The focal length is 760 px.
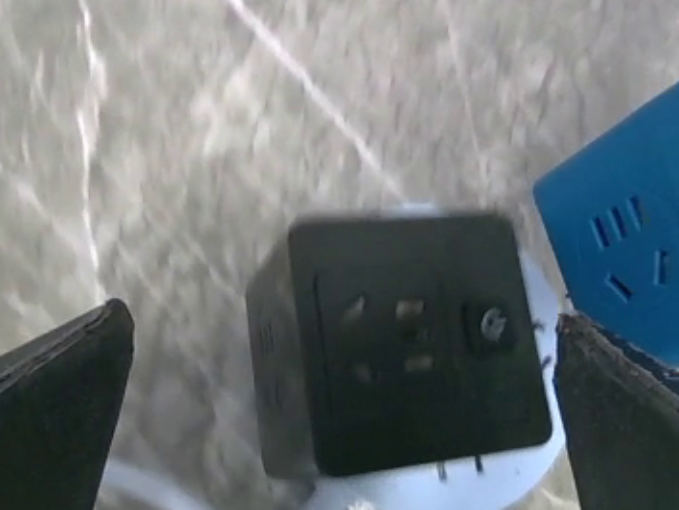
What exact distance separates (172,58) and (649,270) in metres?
0.18

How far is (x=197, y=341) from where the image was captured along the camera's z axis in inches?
9.67

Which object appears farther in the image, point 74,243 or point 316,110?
point 316,110

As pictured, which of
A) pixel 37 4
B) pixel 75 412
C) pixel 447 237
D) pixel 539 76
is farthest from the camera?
pixel 539 76

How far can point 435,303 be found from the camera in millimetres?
176

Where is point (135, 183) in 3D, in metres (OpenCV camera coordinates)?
(-0.068, -0.024, 0.255)

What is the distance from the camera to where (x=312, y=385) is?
0.533ft

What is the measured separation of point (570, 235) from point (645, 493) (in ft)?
0.33

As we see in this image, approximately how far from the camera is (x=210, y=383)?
0.797ft

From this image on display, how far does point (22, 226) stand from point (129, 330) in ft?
0.35

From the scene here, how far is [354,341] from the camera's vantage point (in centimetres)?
16.8

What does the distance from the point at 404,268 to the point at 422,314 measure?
0.038ft

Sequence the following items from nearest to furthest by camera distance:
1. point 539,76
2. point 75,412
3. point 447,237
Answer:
point 75,412 < point 447,237 < point 539,76

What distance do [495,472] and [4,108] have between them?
0.20 meters

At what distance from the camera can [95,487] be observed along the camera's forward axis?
5.27 inches

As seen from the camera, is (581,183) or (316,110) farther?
(316,110)

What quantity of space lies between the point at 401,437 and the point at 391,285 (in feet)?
0.11

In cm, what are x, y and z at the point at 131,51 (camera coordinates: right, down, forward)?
(-7.4, -7.3, 26.9)

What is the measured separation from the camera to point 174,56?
0.27 m

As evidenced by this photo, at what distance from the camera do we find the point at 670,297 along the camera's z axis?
167 millimetres

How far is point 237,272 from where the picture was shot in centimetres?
25.6

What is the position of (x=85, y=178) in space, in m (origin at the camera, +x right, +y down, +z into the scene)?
(-0.083, -0.025, 0.250)

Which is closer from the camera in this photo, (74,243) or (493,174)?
(74,243)
